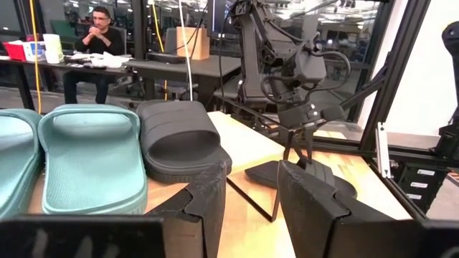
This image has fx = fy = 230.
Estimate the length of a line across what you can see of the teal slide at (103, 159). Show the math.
Physical size ~ 9.0 cm
Opposite edges: (46, 159), (141, 159)
Size in the image = 141 - 46 = 95 px
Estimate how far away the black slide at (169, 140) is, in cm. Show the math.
Physical size ~ 8.7 cm
Opposite edges: (141, 146), (217, 132)
Size in the image = sqrt((217 - 141)**2 + (146 - 132)**2) = 77 px
Distance from the camera = focal length * physical size / size in the image = 230 * 8.7 / 77 = 26.0 cm
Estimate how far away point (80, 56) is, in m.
2.142
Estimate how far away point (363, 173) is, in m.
0.608
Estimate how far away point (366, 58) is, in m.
3.229
